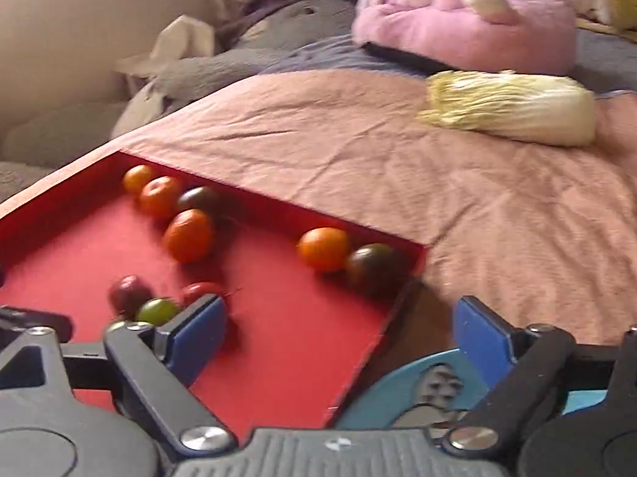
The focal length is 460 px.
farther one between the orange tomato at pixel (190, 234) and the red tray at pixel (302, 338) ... The orange tomato.
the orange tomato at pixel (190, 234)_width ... 4.1 cm.
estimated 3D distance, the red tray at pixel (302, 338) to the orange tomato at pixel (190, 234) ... 11.4 cm.
